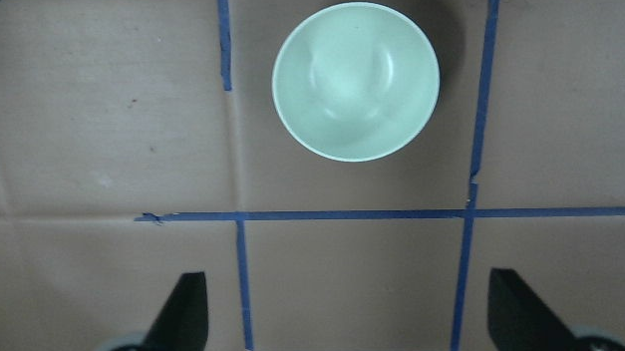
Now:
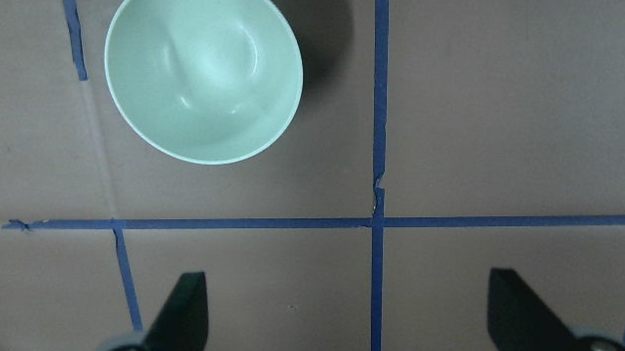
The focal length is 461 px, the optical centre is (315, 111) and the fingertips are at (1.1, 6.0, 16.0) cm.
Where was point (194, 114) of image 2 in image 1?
[330, 119]
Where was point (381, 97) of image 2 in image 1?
[483, 106]
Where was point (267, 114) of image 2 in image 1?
[395, 121]
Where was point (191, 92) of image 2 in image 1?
[327, 100]
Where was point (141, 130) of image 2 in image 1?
[293, 130]
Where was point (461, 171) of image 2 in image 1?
[545, 168]
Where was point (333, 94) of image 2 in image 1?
[443, 103]
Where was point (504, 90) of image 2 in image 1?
[586, 100]
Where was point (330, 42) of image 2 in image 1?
[445, 60]
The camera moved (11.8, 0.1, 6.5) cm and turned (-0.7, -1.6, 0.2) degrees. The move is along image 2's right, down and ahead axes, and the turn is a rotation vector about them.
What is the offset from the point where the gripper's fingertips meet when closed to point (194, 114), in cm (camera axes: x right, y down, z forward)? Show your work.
Same point in image 1: (330, 119)
Lens distortion: small
Corrected for the turn = (330, 119) rotated by (0.7, 1.6, -0.2) degrees = (343, 113)
Parallax in x = 343 - 194 = 149 px
Pixels from centre = 343 - 315 = 28 px
Depth = (focal length * move right - pixels from centre * move ahead) / parallax = (461 * 11.8 - 28 * 6.5) / 149 = (5439.8 - 182) / 149 = 5257.8 / 149 = 35.3 cm
Right of the camera = (x - centre x) * depth / focal length = (194 - 315) * 35.3 / 461 = -9.3 cm
Down from the camera = (y - centre y) * depth / focal length = (114 - 111) * 35.3 / 461 = 0.2 cm
From the fingertips = (right, down, depth) - fingertips = (-9.3, 0.2, 35.3) - (1.1, 6.0, 16.0) = (-10.4, -5.8, 19.3) cm
Between the fingers? no
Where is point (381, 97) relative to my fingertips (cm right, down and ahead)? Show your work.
Same point in image 1: (483, 106)
Lens distortion: small
Corrected for the turn = (483, 106) rotated by (0.7, 1.6, -0.2) degrees = (498, 100)
Parallax in x = 498 - 381 = 117 px
Pixels from centre = 498 - 315 = 183 px
Depth = (focal length * move right - pixels from centre * move ahead) / parallax = (461 * 11.8 - 183 * 6.5) / 117 = (5439.8 - 1189.5) / 117 = 4250.3 / 117 = 36.3 cm
Right of the camera = (x - centre x) * depth / focal length = (381 - 315) * 36.3 / 461 = 5.2 cm
Down from the camera = (y - centre y) * depth / focal length = (97 - 111) * 36.3 / 461 = -1.1 cm
From the fingertips = (right, down, depth) - fingertips = (5.2, -1.1, 36.3) - (1.1, 6.0, 16.0) = (4.1, -7.1, 20.3) cm
Between the fingers? no
